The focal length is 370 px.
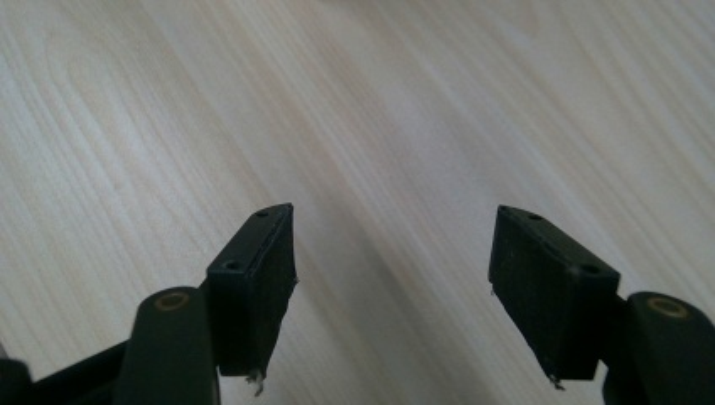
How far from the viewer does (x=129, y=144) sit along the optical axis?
14.2 centimetres

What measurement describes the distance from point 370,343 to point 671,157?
15.0cm

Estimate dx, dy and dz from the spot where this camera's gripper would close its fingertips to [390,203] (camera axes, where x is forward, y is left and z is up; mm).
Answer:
(33, -4, 6)

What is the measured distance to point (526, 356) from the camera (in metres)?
0.140

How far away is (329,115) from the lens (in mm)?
149

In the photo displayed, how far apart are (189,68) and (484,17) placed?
127 millimetres

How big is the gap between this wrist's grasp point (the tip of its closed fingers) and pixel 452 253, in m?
0.045

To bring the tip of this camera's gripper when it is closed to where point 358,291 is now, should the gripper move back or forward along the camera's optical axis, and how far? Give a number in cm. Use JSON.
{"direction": "forward", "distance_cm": 2.7}

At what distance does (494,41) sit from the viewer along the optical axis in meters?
0.159

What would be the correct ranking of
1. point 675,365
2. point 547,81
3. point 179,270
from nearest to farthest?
point 675,365 < point 179,270 < point 547,81

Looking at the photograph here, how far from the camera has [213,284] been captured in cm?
6.7

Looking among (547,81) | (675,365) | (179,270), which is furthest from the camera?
(547,81)

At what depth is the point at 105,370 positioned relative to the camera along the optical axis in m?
0.060

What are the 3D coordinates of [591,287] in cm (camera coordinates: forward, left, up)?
(6.6, -4.3, -1.6)

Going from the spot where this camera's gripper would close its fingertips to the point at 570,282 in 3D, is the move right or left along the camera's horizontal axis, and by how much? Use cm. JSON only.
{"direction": "right", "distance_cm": 3.1}

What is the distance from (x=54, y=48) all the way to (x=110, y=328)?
0.113 meters

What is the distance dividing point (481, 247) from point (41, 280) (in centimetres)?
16.6

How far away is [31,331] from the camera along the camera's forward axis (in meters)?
0.131

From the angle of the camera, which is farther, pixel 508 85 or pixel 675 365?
pixel 508 85

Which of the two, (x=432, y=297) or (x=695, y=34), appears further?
(x=695, y=34)

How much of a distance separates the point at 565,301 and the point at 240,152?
120 millimetres

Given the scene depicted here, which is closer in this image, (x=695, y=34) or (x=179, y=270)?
(x=179, y=270)

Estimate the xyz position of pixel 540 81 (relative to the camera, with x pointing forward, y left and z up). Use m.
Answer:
(0.157, -0.079, 0.052)

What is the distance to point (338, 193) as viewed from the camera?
145 millimetres

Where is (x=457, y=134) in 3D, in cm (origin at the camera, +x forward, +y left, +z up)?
(15.1, -4.2, 2.8)

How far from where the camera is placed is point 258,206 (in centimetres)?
14.2

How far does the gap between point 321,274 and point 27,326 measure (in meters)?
0.107
